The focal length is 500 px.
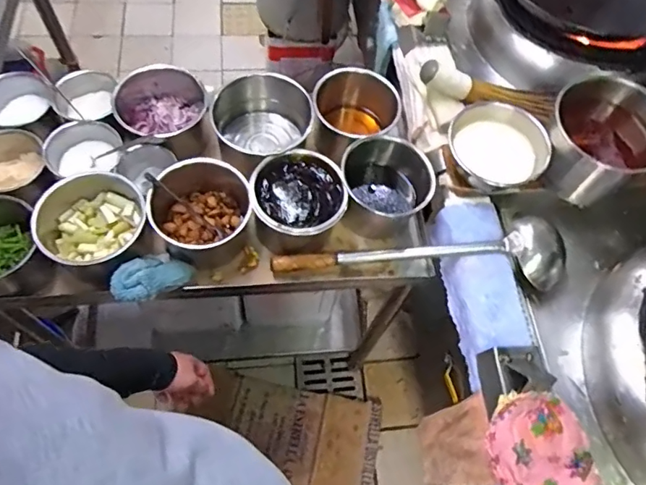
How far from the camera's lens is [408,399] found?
1.527 metres

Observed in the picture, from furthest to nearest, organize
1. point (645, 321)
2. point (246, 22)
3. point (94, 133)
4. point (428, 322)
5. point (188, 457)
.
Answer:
point (246, 22), point (428, 322), point (94, 133), point (645, 321), point (188, 457)

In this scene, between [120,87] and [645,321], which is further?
[120,87]

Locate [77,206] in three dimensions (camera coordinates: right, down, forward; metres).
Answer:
(-0.395, -0.057, 0.802)

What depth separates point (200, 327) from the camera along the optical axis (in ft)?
4.241

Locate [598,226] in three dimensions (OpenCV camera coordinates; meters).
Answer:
(0.560, -0.032, 1.016)

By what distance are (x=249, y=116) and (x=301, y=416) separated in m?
0.907

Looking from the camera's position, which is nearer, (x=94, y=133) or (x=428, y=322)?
(x=94, y=133)

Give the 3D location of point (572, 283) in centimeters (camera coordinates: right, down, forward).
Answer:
(45.9, 7.5, 92.0)

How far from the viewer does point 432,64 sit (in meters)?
0.904

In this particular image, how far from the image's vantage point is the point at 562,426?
27.87 inches

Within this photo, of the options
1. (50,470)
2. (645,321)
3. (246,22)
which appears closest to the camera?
(50,470)

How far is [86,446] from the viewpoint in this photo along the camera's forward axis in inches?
10.30

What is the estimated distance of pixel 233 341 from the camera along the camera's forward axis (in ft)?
4.312

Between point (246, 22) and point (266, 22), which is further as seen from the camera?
point (246, 22)

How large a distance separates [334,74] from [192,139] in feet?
0.936

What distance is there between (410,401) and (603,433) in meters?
0.796

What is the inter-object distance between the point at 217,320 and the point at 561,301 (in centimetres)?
81.0

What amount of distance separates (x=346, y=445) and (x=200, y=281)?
2.769 ft

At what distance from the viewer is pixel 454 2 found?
1.236 m

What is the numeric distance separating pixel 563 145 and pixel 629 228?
10.95 inches

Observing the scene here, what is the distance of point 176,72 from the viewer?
0.898 meters

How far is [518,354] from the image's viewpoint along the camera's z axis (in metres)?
0.750
